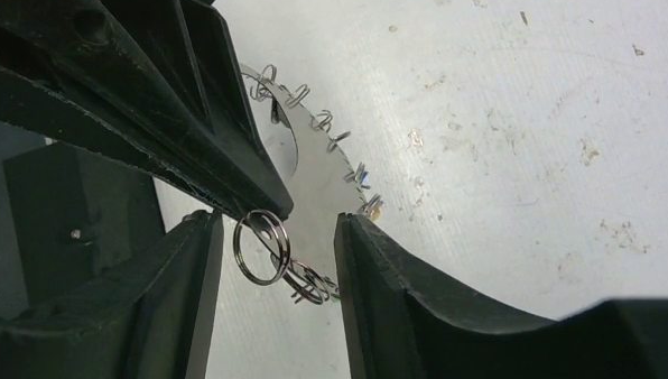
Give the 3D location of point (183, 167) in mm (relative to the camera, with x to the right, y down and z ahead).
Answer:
(-44, -6, 139)

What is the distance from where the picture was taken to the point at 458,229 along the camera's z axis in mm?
402

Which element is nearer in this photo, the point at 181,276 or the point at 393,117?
the point at 181,276

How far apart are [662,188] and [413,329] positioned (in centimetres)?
40.6

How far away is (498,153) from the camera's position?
0.41m

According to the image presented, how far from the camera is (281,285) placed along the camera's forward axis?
40.1 centimetres

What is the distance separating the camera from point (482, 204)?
1.324 feet

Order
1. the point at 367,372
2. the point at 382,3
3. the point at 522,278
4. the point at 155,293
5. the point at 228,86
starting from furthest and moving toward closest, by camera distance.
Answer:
the point at 382,3, the point at 522,278, the point at 228,86, the point at 367,372, the point at 155,293

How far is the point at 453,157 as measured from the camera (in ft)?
1.34

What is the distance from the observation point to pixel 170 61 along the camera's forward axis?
148mm

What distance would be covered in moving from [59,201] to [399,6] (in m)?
0.35

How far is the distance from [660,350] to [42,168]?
1.562 ft

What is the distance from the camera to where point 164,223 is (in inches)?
16.13

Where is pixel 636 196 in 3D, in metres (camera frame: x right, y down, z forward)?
(0.234, 0.005, 0.400)

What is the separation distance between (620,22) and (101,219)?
0.47 meters

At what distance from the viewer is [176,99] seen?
0.13 m

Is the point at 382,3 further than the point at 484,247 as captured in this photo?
Yes

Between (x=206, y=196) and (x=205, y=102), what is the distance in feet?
0.10

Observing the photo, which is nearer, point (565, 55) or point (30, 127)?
point (30, 127)

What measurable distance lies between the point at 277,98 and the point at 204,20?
113 millimetres

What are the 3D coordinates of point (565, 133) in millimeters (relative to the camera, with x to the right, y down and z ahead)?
(185, -45, 408)

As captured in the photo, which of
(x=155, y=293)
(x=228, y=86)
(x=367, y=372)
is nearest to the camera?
(x=155, y=293)

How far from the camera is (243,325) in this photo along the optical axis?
0.40 meters
